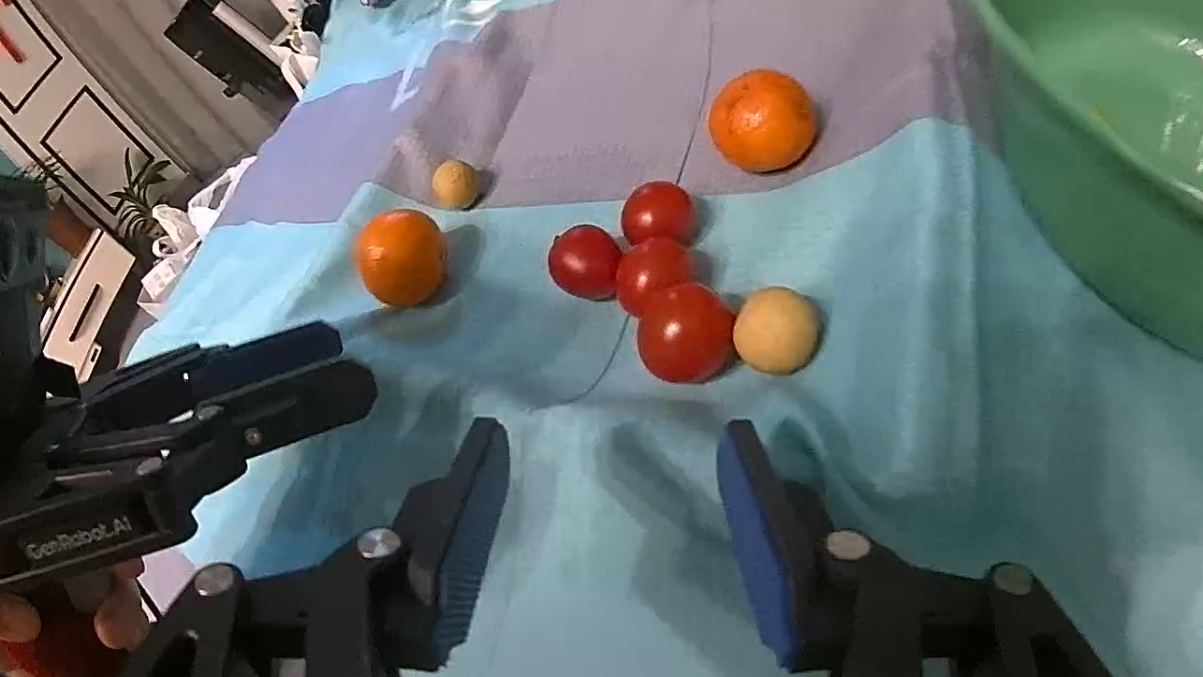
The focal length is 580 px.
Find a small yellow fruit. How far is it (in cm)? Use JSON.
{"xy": [775, 331], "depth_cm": 15.8}
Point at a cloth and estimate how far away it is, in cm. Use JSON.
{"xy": [943, 521], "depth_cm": 10.6}
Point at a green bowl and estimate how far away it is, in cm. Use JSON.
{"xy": [1112, 239], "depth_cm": 10.8}
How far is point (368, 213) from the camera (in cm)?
29.0
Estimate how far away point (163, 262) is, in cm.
73.3
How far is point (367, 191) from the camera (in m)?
0.295
